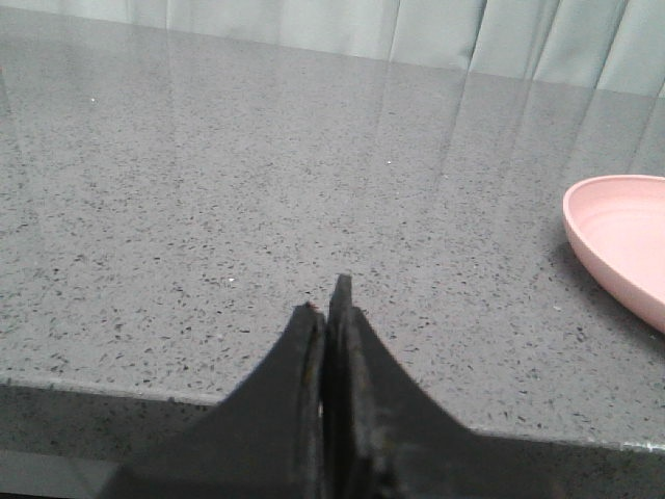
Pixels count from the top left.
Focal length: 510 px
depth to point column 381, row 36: 28.8 inches
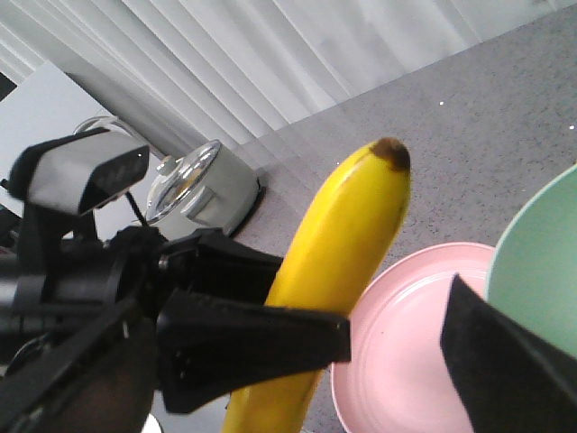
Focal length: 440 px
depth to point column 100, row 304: 7.6 inches
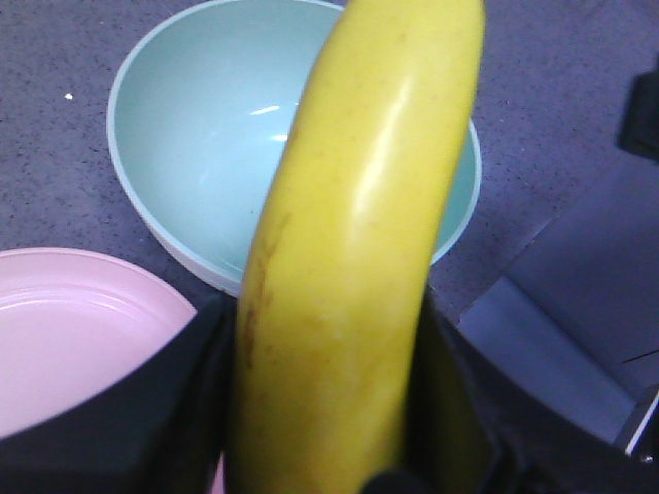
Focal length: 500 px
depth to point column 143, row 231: 12.5 inches
